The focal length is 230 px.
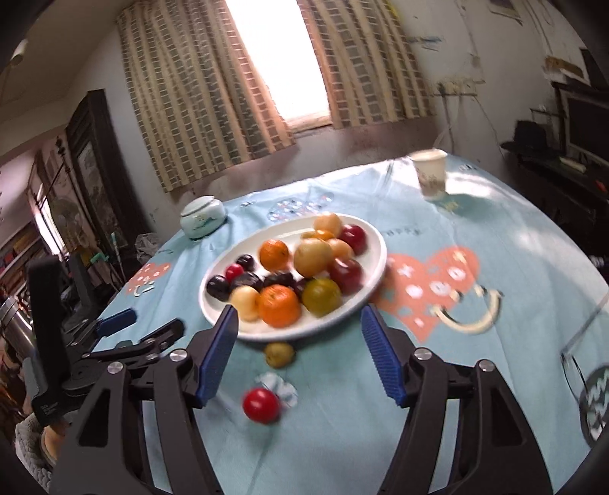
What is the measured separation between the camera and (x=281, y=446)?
138mm

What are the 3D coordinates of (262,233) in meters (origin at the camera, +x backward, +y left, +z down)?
(-0.412, 0.070, -0.027)

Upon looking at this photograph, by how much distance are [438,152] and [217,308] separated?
0.46 m

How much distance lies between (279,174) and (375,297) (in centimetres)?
105.9

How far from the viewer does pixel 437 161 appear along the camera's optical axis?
335mm

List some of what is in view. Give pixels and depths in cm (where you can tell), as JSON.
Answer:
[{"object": "small yellow-green fruit", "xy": [280, 354], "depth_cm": 20.1}, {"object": "white plate", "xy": [375, 267]}, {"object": "red fruit", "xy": [262, 404], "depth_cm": 15.6}]

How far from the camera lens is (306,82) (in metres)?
0.91

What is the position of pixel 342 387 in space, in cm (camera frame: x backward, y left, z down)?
(-17.2, -3.5, 11.8)

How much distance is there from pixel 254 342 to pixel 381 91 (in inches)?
37.43

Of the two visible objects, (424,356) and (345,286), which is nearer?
(424,356)

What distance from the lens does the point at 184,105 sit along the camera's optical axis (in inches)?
40.00

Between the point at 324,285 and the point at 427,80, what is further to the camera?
the point at 427,80

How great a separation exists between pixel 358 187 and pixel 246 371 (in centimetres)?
46.0

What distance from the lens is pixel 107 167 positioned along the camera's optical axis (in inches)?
44.65

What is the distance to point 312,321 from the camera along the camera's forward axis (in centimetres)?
24.0

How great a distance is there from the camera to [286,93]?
0.95 m

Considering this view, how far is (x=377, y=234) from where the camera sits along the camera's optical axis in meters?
0.29

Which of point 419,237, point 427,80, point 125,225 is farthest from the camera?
point 125,225
